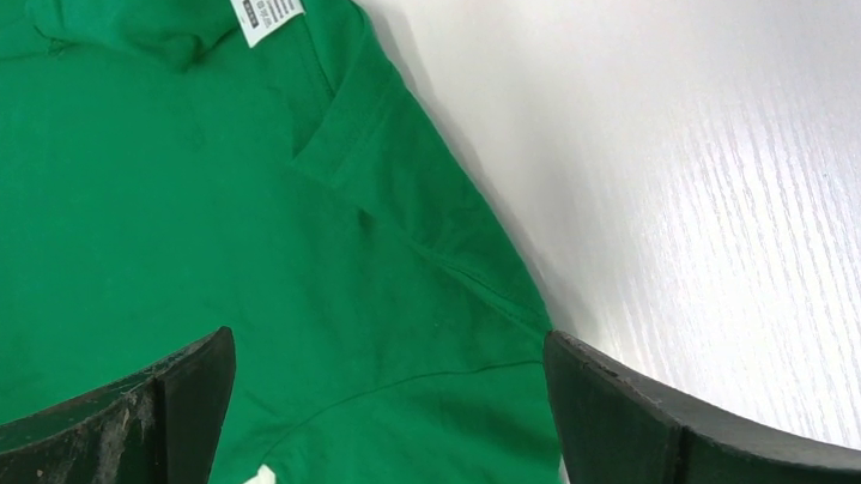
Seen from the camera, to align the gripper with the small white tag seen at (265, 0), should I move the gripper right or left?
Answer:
left
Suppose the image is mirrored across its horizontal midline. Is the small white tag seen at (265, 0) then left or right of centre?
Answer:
left
